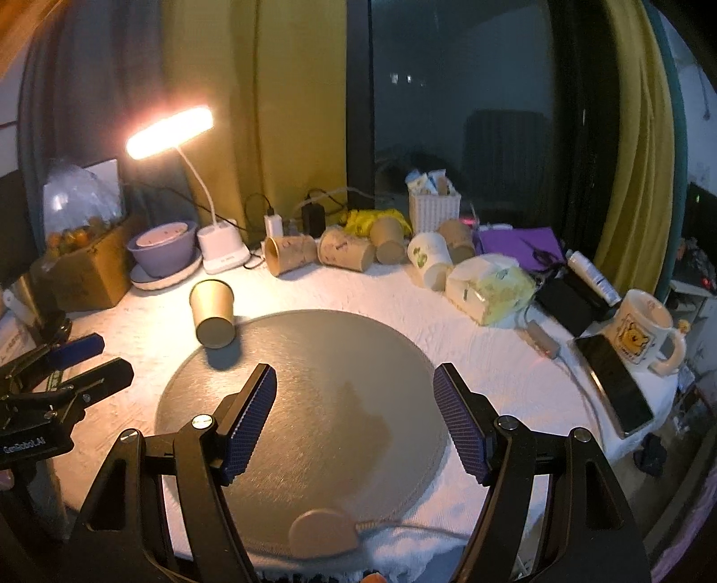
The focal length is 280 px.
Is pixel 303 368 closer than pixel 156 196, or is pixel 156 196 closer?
pixel 303 368

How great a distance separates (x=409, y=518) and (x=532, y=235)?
1.852 ft

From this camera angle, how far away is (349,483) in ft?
0.603

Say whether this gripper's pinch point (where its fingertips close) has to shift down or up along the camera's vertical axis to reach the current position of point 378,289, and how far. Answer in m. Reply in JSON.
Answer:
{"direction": "up", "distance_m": 0.043}

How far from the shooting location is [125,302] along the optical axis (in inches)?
15.74

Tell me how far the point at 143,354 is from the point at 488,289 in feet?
1.604

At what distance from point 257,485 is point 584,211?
114.3 cm

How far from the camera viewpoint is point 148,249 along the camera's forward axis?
15.70 inches

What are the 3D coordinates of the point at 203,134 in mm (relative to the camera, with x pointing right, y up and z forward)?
(-286, 300, 399)

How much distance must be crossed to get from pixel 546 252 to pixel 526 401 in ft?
1.146

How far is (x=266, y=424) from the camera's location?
0.232 metres

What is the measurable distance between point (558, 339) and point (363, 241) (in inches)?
13.75

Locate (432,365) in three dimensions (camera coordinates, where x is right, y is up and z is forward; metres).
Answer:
(0.086, -0.080, 0.290)

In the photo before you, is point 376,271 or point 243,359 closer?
point 243,359

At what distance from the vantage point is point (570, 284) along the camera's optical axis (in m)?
0.358

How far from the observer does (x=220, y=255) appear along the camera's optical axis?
1.723 feet

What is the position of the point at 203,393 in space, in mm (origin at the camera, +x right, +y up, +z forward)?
(-167, -110, 258)

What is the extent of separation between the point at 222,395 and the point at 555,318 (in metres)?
0.451

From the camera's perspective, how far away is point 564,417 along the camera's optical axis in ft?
0.679

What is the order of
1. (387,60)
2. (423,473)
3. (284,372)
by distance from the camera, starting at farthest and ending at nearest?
(387,60)
(284,372)
(423,473)

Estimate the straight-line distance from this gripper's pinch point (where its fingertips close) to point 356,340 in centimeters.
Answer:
20.4

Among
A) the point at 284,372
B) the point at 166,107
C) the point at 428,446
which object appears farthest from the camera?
the point at 166,107

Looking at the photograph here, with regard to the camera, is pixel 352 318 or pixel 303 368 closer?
pixel 303 368

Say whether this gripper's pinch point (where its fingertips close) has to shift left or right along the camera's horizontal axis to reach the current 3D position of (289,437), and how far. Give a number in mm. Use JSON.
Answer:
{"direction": "left", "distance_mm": 60}

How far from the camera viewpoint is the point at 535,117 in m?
0.650

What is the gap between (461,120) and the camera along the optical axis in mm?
603

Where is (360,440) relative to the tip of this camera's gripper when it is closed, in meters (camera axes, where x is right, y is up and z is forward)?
(0.003, -0.093, 0.090)
